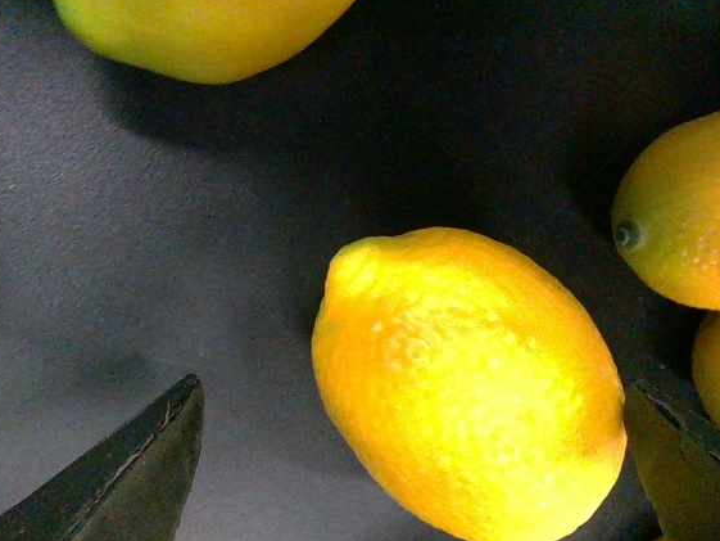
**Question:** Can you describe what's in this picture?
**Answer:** Several yellow and orange-yellow fruits lie on a dark matte surface, with the dark tips of a gripper poking in at the lower edges.

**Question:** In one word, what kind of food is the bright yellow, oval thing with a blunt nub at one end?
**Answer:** Fruit

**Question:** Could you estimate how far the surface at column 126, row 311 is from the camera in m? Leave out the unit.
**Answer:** 0.123

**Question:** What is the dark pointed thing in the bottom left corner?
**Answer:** A gripper finger

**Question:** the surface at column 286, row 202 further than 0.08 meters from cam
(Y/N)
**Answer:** Y.

